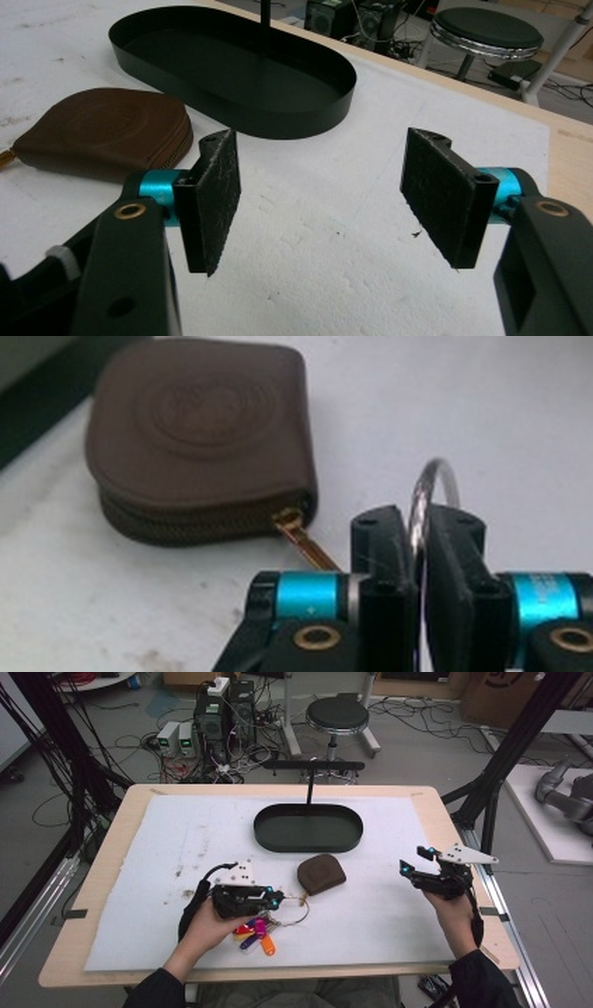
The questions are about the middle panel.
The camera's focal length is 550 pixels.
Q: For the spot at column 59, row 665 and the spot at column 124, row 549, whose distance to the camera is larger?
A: From the camera's viewpoint, the farther of the spot at column 59, row 665 and the spot at column 124, row 549 is the spot at column 124, row 549.
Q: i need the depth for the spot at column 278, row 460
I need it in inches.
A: The spot at column 278, row 460 appears at a camera distance of 8.1 inches.
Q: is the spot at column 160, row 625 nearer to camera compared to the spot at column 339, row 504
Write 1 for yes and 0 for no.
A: 1
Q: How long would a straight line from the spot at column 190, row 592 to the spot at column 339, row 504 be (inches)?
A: The spot at column 190, row 592 and the spot at column 339, row 504 sit about 2.8 inches from each other.
